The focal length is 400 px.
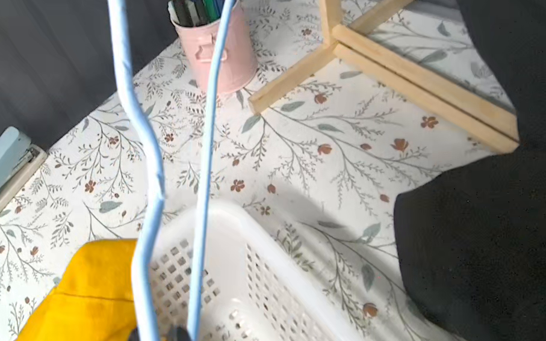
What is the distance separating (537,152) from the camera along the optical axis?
363mm

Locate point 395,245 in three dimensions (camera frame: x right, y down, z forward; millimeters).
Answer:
(104, 61, 422)

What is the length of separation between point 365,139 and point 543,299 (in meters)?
0.199

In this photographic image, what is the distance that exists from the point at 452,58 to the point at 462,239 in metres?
0.233

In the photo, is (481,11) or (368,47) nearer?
(481,11)

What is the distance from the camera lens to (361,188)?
1.504ft

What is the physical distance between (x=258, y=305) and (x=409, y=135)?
0.236 metres

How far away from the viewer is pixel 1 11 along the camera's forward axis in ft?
1.539

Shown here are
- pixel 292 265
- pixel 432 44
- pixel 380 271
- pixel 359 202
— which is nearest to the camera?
pixel 292 265

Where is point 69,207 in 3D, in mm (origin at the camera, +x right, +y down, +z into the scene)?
(-273, 48, 504)

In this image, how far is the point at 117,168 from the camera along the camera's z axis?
0.527 metres

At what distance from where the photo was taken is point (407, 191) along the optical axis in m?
0.438

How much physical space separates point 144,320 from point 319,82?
48.8cm

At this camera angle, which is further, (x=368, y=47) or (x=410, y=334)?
(x=368, y=47)

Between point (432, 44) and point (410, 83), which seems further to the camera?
point (432, 44)

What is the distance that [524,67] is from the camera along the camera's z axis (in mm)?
341

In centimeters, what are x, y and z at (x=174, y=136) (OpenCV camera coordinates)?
(-13.6, -4.3, 54.0)

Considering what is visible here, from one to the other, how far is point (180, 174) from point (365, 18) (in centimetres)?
31.0

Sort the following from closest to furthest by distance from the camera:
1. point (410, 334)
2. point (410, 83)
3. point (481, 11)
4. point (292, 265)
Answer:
1. point (292, 265)
2. point (481, 11)
3. point (410, 334)
4. point (410, 83)

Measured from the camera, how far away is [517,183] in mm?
369

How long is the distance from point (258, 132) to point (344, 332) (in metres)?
0.279

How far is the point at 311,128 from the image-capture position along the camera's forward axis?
0.509 m

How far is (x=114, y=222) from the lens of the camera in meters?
0.480
